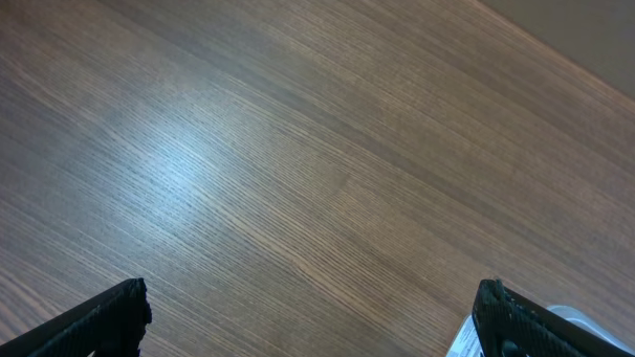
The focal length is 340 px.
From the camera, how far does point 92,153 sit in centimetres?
28.8

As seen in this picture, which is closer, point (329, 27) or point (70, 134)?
point (70, 134)

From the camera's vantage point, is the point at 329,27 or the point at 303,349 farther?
the point at 329,27

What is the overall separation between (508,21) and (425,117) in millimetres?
180

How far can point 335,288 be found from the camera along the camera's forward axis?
290 mm

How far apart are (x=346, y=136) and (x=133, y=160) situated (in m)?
0.193

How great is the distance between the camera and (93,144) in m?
0.290

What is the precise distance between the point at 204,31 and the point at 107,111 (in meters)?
0.122

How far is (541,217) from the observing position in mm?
341

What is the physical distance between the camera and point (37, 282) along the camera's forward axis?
25.4cm

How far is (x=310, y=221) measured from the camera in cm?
30.3

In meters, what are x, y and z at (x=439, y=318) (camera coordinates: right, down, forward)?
(0.106, 0.122, 0.297)

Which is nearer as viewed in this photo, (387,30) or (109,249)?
(109,249)

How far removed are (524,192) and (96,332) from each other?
0.377 m

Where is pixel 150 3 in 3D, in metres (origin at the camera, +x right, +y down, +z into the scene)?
(-0.169, -0.177, 0.338)

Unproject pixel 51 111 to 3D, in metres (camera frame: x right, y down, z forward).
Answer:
(-0.233, -0.059, 0.292)

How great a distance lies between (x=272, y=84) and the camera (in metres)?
0.335

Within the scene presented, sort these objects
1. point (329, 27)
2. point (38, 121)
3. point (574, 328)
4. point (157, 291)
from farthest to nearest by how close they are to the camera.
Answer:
1. point (329, 27)
2. point (38, 121)
3. point (157, 291)
4. point (574, 328)

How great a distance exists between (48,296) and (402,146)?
325mm

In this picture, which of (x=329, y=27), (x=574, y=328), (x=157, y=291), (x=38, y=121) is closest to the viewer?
(x=574, y=328)

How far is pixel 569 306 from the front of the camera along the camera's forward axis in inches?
12.57

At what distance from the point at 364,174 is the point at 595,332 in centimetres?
25.9

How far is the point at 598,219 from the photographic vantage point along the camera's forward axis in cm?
35.1
